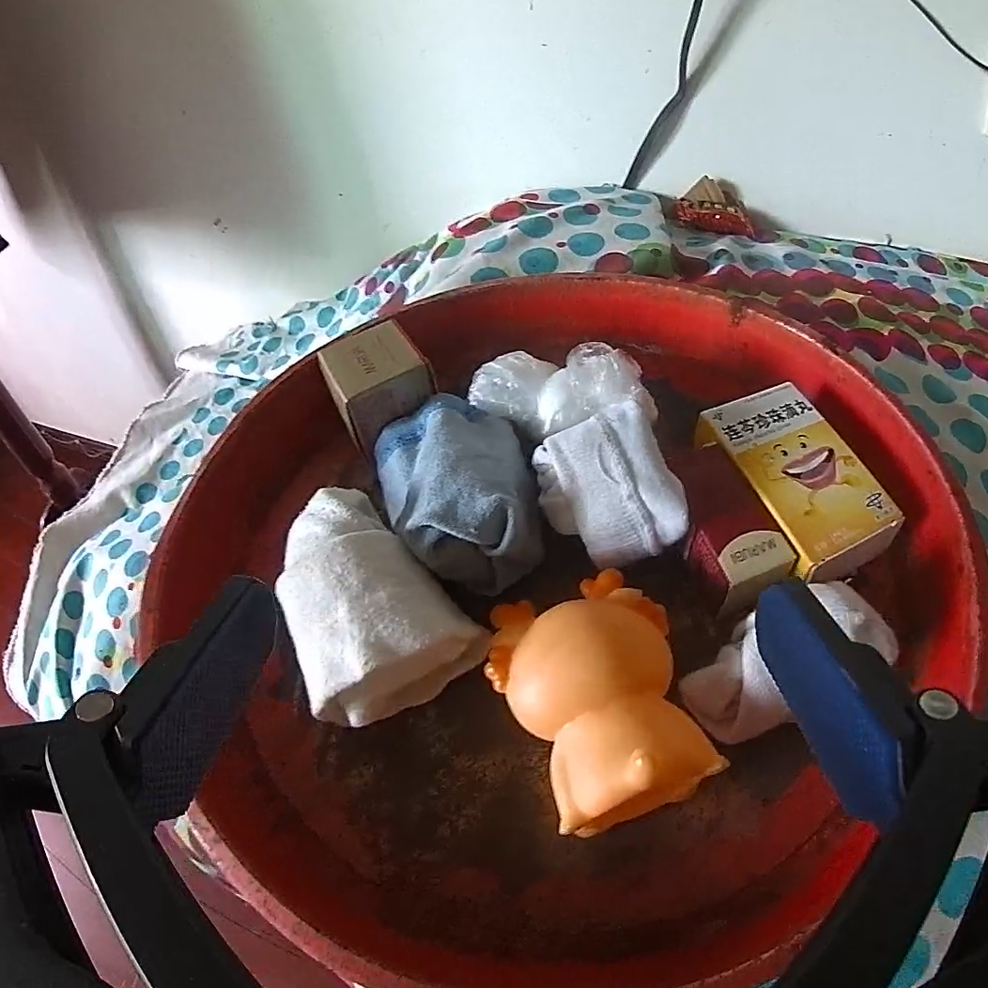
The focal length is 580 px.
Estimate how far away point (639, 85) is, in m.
0.380
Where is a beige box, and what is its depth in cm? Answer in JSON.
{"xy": [378, 380], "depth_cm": 24.9}
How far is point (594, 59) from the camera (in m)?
0.374
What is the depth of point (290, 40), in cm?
40.7
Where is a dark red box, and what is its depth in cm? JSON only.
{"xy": [734, 559], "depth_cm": 18.7}
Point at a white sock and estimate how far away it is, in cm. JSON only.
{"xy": [612, 493], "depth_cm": 19.7}
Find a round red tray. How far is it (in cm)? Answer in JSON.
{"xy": [941, 493], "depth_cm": 18.6}
